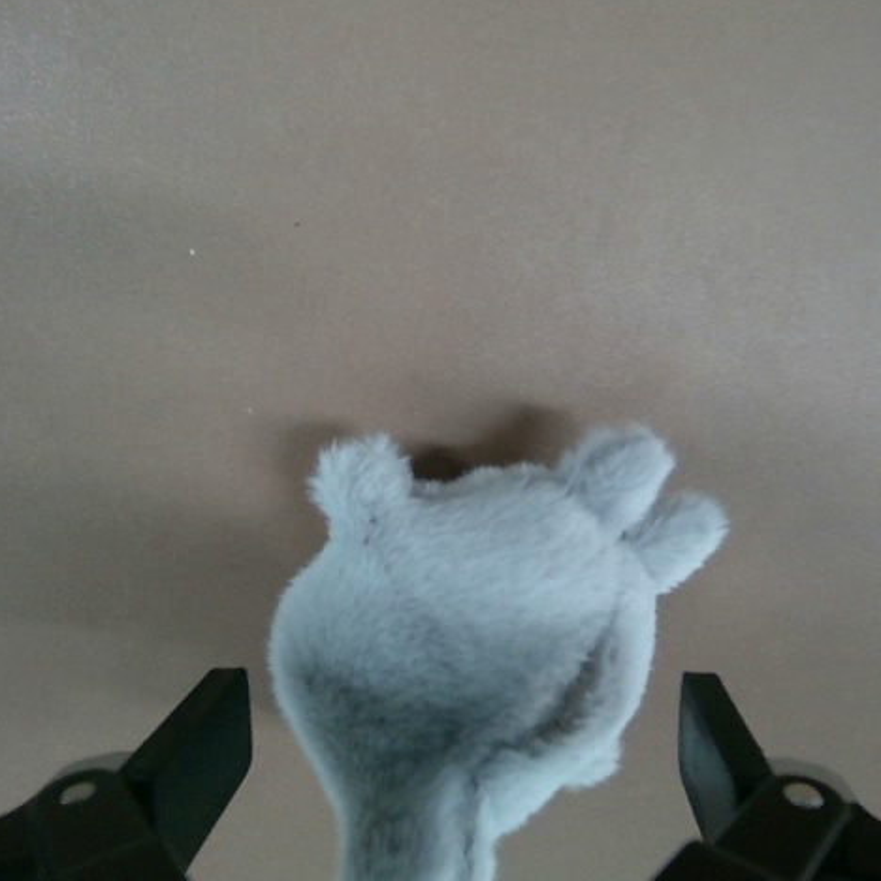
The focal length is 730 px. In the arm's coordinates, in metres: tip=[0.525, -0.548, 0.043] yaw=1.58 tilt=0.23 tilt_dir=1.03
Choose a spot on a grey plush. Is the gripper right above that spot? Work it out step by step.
Grey plush: pixel (467, 665)
Going straight down, the gripper lands at: (464, 713)
Offset right in the picture: about -0.001 m
Offset up in the picture: about 0.019 m
Picture right, in the arm's axes = (cos(yaw), sin(yaw)) = (cos(1.58), sin(1.58)) = (-0.009, 1.000)
Picture up, in the arm's axes = (-sin(yaw), cos(yaw)) = (-1.000, -0.009)
Move = offset right * picture right + offset up * picture up = -0.001 * (-0.009, 1.000) + 0.019 * (-1.000, -0.009) = (-0.019, -0.001) m
Target = tip + move = (0.525, -0.548) + (-0.019, -0.001) = (0.506, -0.549) m
Length of the move = sqrt((-0.019)^2 + (-0.001)^2) = 0.019 m
Lined up (within 0.02 m)? 0.019 < 0.02, so yes
